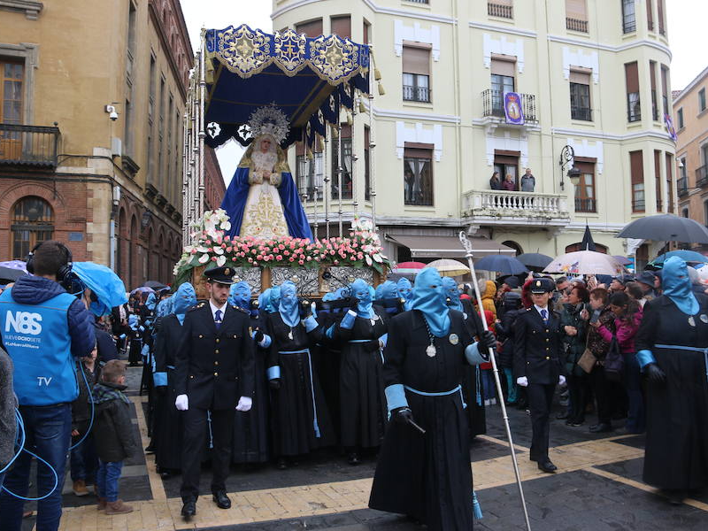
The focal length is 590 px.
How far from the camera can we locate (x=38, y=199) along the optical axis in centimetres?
1849

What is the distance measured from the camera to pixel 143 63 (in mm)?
24111

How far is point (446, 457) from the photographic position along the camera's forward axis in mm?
4357

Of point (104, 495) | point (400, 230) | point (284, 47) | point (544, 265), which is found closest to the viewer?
point (104, 495)

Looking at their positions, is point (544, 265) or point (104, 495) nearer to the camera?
point (104, 495)

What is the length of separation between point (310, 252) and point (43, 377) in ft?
17.4

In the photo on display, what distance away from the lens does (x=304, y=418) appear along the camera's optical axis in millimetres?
6816

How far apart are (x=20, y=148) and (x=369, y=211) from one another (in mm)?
11020

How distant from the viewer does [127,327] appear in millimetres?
9860

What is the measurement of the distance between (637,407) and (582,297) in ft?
5.70

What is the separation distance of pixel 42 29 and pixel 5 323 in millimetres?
18192

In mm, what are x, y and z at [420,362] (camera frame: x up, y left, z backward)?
(-744, -514, -4538)

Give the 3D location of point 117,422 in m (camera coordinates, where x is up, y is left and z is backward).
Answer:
(-1.30, 1.96, -4.98)

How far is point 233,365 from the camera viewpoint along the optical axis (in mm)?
5298

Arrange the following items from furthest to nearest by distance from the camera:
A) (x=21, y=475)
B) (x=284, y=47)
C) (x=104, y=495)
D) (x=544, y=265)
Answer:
(x=544, y=265)
(x=284, y=47)
(x=104, y=495)
(x=21, y=475)

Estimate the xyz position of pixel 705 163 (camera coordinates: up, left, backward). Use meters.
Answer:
(6.22, -21.43, -35.53)

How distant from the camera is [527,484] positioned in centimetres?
572

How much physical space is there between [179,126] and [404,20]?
16.7 m

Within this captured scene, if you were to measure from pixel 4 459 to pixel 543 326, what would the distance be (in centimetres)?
518

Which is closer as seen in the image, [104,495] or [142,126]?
[104,495]

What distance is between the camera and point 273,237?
30.2 ft

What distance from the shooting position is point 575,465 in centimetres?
633

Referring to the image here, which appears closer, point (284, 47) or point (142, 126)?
point (284, 47)
